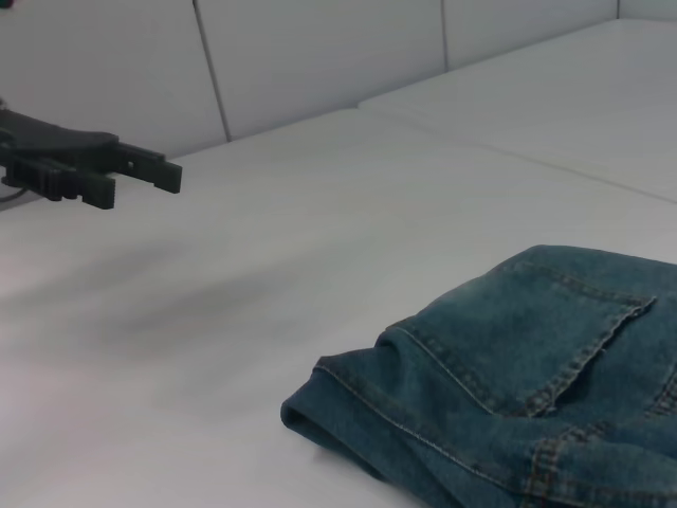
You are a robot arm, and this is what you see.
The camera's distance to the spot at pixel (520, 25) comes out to 1.10m.
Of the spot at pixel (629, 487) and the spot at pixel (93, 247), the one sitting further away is the spot at pixel (93, 247).
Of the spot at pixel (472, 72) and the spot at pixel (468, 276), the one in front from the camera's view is the spot at pixel (468, 276).
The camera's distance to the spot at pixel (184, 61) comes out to 0.87m.
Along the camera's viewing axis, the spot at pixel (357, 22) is 0.96m out.
